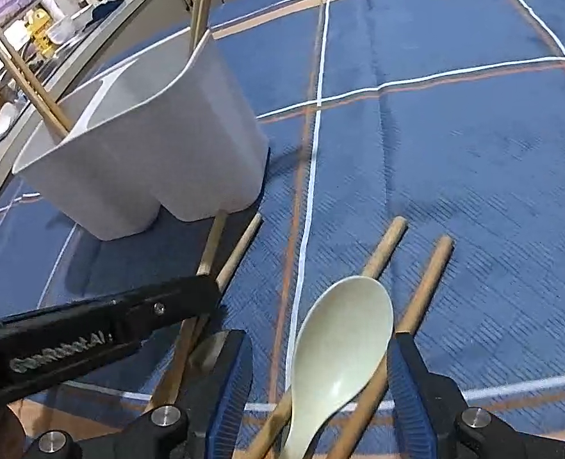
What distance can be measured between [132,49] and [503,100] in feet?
1.920

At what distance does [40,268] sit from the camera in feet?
0.998

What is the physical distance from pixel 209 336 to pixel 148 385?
45 millimetres

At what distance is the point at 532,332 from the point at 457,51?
20.6 cm

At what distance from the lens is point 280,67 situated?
0.320 meters

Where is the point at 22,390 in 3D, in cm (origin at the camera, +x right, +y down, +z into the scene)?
(-7.5, 4.4, 8.7)

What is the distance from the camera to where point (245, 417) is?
0.159 m

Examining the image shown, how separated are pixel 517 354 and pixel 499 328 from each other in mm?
13

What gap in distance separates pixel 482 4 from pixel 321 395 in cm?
32.7

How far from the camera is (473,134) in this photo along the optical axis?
0.194m

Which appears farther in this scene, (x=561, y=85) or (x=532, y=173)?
(x=561, y=85)

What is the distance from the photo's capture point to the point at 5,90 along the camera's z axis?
1142 mm

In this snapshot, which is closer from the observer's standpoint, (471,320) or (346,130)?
(471,320)

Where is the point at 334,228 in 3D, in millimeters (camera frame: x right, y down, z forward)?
(26, 0, 197)

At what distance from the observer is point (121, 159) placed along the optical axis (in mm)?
194

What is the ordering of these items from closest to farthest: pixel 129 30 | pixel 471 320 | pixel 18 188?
pixel 471 320 → pixel 18 188 → pixel 129 30

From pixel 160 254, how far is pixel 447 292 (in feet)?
0.562

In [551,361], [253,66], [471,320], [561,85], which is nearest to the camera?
[551,361]

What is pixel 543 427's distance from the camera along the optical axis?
10.5 centimetres

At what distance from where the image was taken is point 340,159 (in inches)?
8.80

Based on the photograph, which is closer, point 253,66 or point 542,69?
point 542,69

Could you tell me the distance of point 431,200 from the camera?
0.598 feet

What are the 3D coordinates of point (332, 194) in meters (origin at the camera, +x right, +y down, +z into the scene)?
(0.027, -0.019, 0.211)
